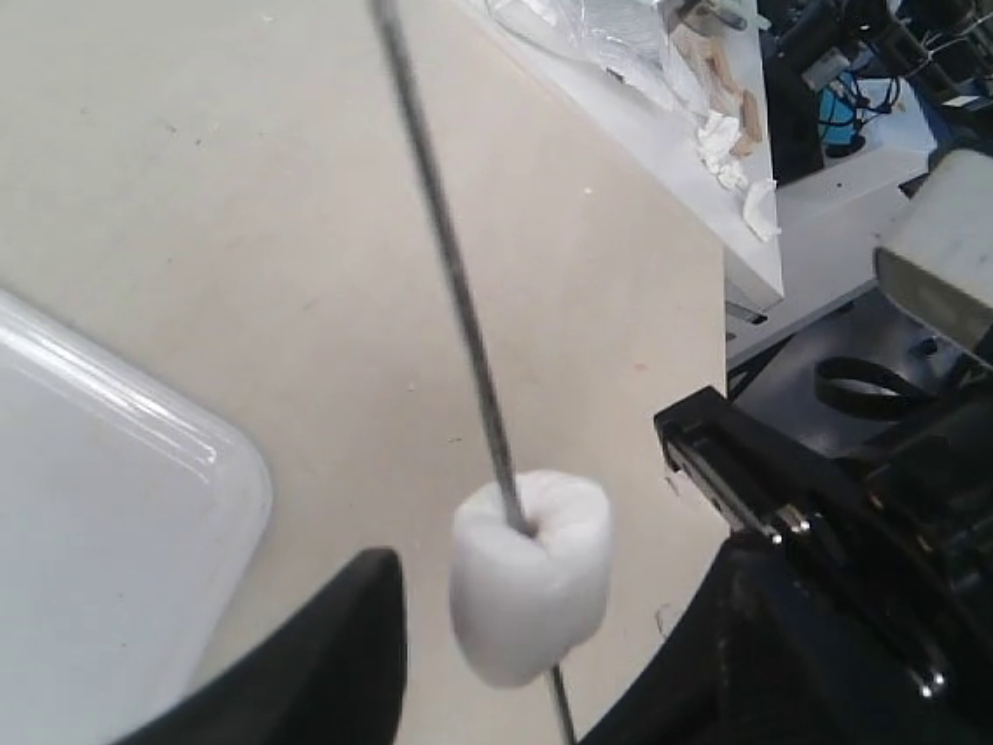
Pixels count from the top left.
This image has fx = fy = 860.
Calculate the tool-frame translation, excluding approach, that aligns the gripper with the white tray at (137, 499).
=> left by 144 millimeters, down by 69 millimeters
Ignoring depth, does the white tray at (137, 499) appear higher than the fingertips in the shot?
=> yes
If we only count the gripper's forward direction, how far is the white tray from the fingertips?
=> 160 millimeters
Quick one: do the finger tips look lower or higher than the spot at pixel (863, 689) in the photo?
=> higher
